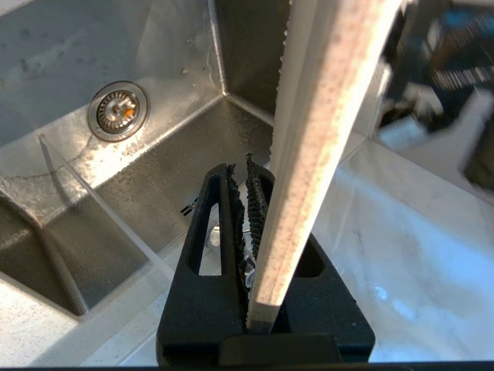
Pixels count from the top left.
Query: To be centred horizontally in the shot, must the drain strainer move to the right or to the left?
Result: Right.
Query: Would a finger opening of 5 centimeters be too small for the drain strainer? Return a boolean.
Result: True
